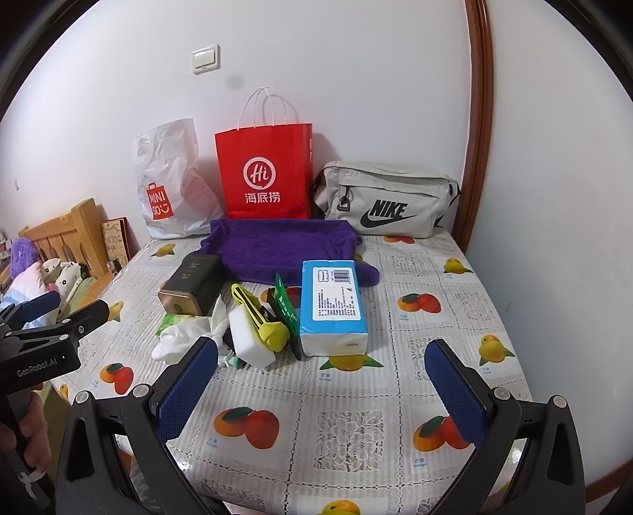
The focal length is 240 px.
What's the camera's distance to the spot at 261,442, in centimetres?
Roughly 22.5 cm from the viewpoint.
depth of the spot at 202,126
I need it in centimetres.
I'd say 58.5 cm.
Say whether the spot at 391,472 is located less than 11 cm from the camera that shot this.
No.
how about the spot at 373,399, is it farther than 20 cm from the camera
Yes.
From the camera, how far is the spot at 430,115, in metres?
It's about 0.552 m away.
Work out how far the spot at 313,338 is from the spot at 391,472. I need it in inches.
Estimated: 7.8 in.
